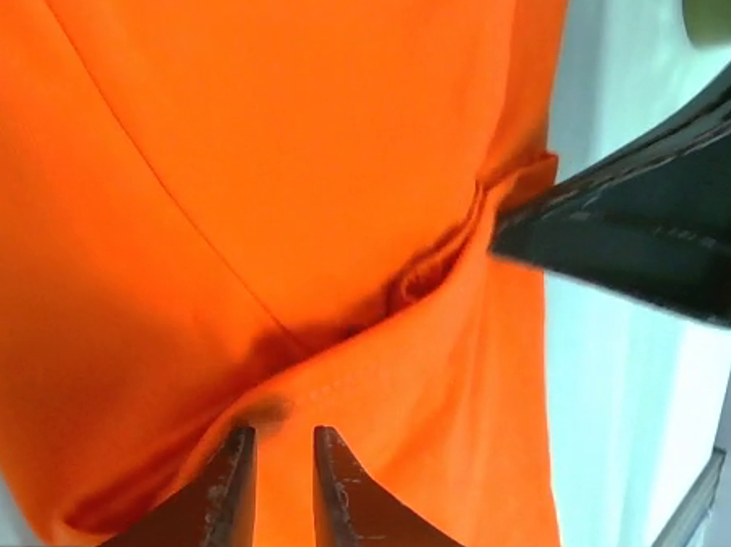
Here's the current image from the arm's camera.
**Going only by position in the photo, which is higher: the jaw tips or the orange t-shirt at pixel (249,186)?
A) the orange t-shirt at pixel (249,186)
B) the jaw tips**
A) the orange t-shirt at pixel (249,186)

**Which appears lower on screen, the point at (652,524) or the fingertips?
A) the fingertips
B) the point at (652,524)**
B) the point at (652,524)

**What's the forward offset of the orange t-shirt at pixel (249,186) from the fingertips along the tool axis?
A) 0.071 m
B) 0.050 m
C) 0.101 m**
B) 0.050 m

